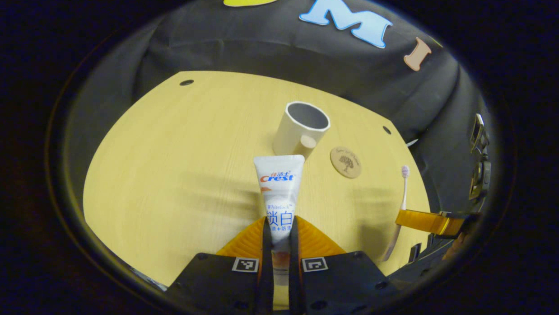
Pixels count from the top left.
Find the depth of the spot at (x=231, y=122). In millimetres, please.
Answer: About 282 millimetres
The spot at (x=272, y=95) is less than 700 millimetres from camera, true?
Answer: Yes
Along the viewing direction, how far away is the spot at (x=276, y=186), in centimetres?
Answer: About 11.4 centimetres
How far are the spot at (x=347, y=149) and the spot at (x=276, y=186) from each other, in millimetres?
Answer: About 276 millimetres
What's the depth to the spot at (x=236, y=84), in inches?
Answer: About 15.6 inches
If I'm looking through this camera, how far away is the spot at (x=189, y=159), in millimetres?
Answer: About 205 millimetres
